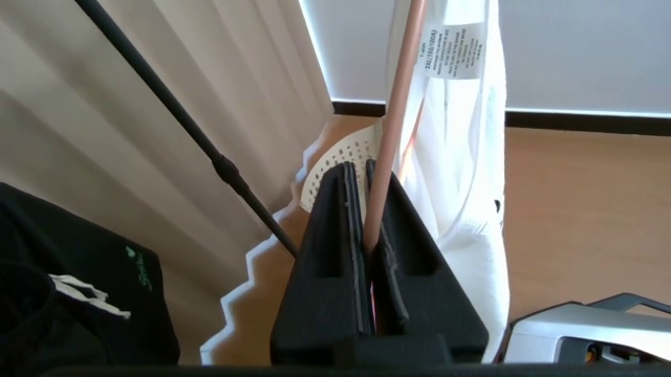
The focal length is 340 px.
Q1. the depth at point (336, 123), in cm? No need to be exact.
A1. 185

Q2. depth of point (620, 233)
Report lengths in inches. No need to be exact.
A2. 44

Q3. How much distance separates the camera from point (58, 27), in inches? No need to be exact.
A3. 27

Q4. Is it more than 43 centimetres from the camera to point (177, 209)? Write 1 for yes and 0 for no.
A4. 1

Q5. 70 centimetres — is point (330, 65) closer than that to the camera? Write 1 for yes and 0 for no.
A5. 0

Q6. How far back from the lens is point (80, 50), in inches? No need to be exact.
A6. 29

